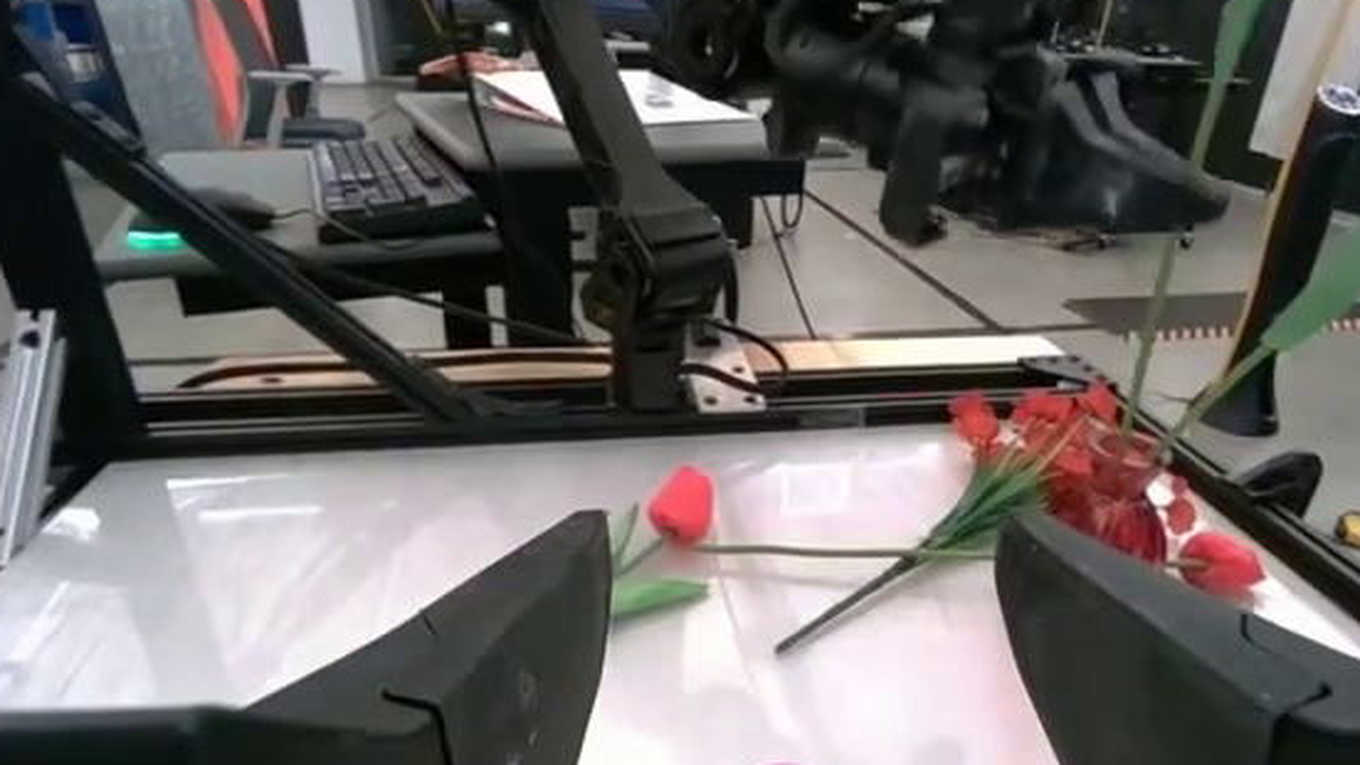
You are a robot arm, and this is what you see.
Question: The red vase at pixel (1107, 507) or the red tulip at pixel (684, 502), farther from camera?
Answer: That's the red tulip.

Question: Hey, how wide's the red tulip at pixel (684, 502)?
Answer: Roughly 3.6 cm.

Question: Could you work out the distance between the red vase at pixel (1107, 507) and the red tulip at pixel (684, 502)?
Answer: Just about 22.2 cm.

